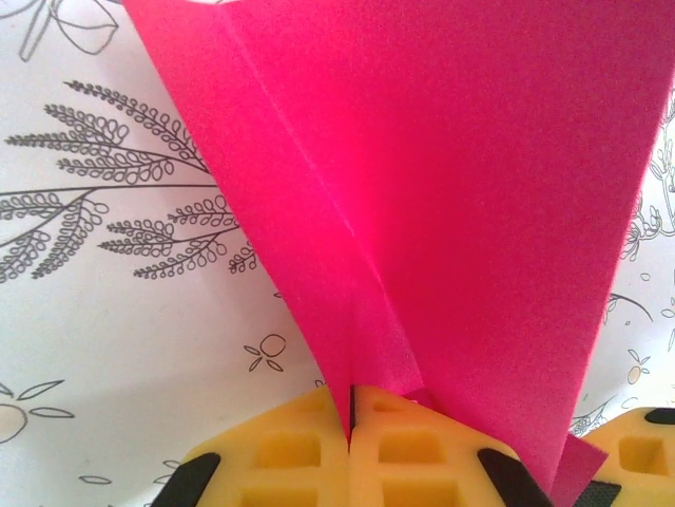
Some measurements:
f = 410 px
farthest of the spot at <423, 296> and the spot at <509, 123>: The spot at <423, 296>
the paper plane at pixel <443, 211> range from camera: 8 cm
the paper plane at pixel <443, 211> to the spot at <274, 438> straight line: 5 cm
the spot at <274, 438> camera depth: 7 cm
the spot at <192, 45> z-depth: 8 cm
the spot at <215, 335> z distance from camera: 9 cm
camera range to the spot at <152, 482>: 9 cm
